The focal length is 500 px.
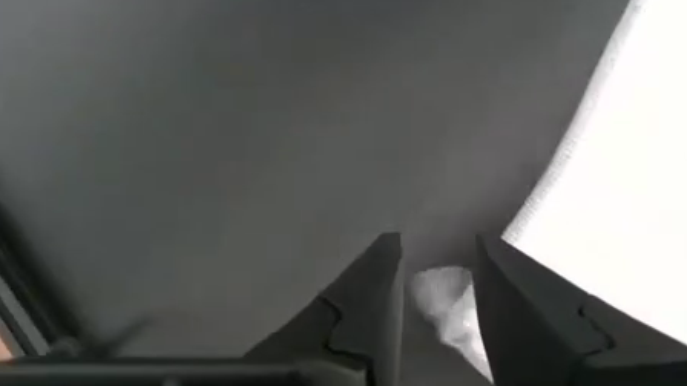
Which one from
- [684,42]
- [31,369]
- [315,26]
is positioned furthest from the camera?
[315,26]

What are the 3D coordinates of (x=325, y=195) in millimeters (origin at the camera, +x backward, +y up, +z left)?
(-247, -1, 8)

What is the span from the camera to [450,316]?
0.224m

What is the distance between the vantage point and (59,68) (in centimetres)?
30.1

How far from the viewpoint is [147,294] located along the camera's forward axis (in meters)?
0.270

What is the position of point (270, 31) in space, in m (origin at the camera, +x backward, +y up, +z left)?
(-0.264, 0.086, 0.038)

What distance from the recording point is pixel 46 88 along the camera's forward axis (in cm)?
30.2

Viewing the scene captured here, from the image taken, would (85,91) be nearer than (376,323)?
No

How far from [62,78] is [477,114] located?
238 mm

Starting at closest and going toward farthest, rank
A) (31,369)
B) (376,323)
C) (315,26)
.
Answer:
(31,369)
(376,323)
(315,26)

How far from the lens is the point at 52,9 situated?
30.7 cm

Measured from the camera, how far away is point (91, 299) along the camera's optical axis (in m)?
0.280

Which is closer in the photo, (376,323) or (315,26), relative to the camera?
(376,323)

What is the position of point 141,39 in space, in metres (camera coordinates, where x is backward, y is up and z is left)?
(-0.287, 0.087, 0.112)

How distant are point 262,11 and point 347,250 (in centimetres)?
13.5

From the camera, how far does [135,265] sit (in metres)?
0.274

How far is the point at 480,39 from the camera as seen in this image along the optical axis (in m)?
0.231

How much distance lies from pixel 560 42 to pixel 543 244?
94 millimetres

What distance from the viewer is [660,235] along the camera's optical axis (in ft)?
0.657

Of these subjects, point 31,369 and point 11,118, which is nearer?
point 31,369

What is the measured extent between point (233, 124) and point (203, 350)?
0.115m

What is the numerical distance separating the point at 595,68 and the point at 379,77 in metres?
0.102

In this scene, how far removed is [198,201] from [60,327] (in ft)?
0.330
